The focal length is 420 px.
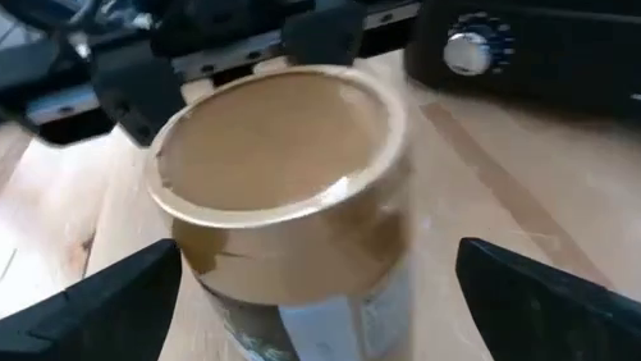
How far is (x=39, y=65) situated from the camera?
14.0 centimetres

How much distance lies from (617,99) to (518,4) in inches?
2.72

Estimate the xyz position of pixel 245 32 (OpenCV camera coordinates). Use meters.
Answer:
(-0.032, -0.061, 0.170)

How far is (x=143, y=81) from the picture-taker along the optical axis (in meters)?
0.143

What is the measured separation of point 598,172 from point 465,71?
9.0 centimetres

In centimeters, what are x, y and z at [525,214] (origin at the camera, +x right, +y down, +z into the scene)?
(9.7, 1.6, 20.5)

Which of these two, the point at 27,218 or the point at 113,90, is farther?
the point at 27,218

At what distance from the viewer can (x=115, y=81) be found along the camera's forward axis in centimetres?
14.1

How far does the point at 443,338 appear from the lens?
16.4 cm

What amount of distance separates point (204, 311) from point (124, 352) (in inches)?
4.74

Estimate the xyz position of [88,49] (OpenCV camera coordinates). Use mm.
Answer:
(-87, -50, 149)

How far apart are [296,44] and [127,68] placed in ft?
0.201

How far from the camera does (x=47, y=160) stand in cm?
31.4

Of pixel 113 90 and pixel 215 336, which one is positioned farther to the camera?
pixel 215 336

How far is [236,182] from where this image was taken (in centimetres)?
9.7

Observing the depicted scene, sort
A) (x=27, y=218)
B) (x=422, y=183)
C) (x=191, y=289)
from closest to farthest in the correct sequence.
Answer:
(x=191, y=289)
(x=422, y=183)
(x=27, y=218)

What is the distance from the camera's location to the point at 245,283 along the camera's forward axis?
80mm

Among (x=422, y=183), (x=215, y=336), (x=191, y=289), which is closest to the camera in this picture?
(x=215, y=336)

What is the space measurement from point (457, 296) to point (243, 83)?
0.128 meters

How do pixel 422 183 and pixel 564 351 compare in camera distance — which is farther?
pixel 422 183

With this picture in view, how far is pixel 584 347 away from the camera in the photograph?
2.82 inches

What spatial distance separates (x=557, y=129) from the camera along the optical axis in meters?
0.249

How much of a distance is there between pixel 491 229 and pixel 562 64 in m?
0.101
